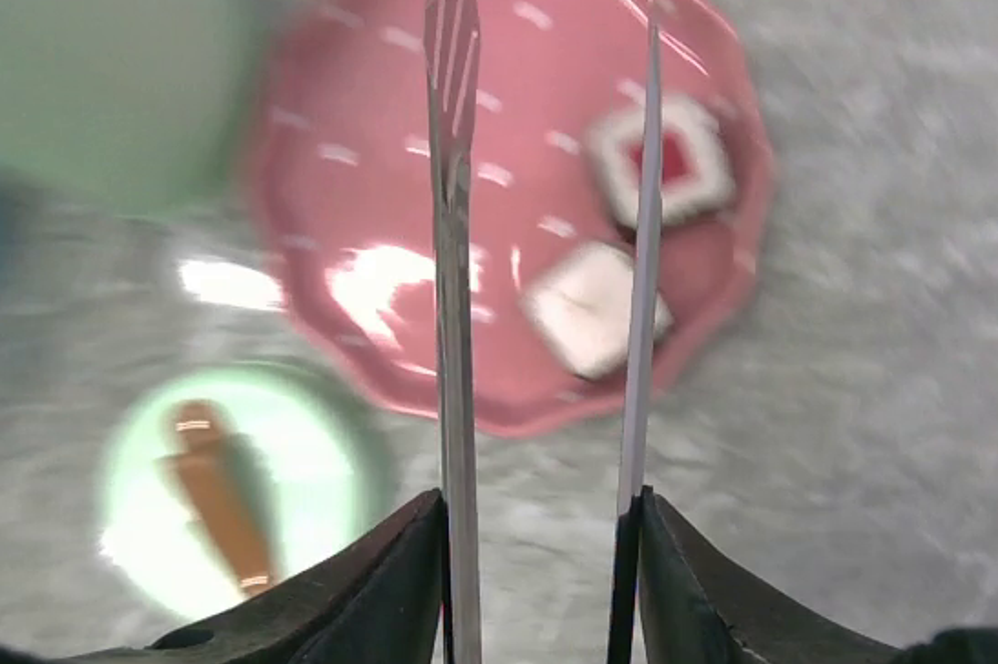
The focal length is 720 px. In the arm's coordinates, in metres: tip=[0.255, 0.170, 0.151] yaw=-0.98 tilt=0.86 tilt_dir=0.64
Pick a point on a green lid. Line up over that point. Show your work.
Green lid: at (322, 480)
Going straight down, the gripper lands at: (572, 459)
Gap right in the image ≈ -0.094 m
Gap up in the image ≈ -0.007 m
Image right, in the arm's axes = (cos(yaw), sin(yaw)) = (cos(-0.98), sin(-0.98)) = (0.557, -0.830)
Image up, in the arm's axes = (-sin(yaw), cos(yaw)) = (0.830, 0.557)
Move = gap right · image right + gap up · image up = -0.094 · (0.557, -0.830) + (-0.007) · (0.830, 0.557) = (-0.058, 0.074) m
Target = tip + move = (0.255, 0.170) + (-0.058, 0.074) = (0.197, 0.244) m
Length of the move = √((-0.058)² + 0.074²) = 0.094 m
Lined up before moving (within 0.02 m)? 0.094 ≥ 0.02, so no
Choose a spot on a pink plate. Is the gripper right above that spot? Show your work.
Pink plate: at (342, 155)
Going straight down, the gripper lands at: (572, 459)
Gap right in the image ≈ -0.091 m
Gap up in the image ≈ 0.120 m
Image right, in the arm's axes = (cos(yaw), sin(yaw)) = (cos(-0.98), sin(-0.98)) = (0.557, -0.830)
Image up, in the arm's axes = (-sin(yaw), cos(yaw)) = (0.830, 0.557)
Move = gap right · image right + gap up · image up = -0.091 · (0.557, -0.830) + 0.120 · (0.830, 0.557) = (0.049, 0.142) m
Target = tip + move = (0.255, 0.170) + (0.049, 0.142) = (0.304, 0.312) m
Length of the move = √(0.049² + 0.142²) = 0.150 m
Lined up (within 0.02 m)? 0.150 ≥ 0.02, so no
